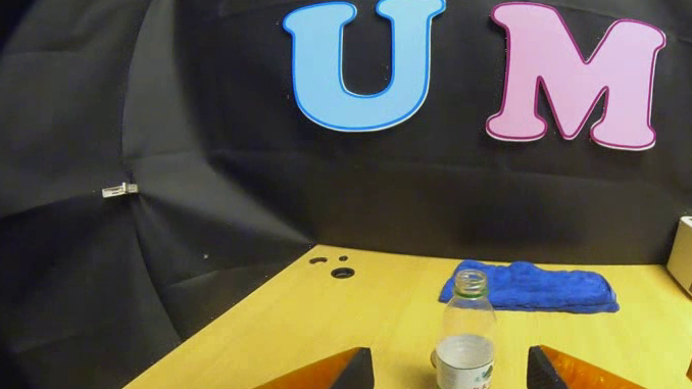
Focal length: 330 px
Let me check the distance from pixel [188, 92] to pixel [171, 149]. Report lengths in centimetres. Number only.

17.1

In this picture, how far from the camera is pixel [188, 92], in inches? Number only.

30.4

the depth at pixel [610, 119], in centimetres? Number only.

45.0

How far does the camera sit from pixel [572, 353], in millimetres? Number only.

353

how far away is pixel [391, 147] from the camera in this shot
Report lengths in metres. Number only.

0.644

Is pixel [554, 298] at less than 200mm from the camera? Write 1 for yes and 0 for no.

0

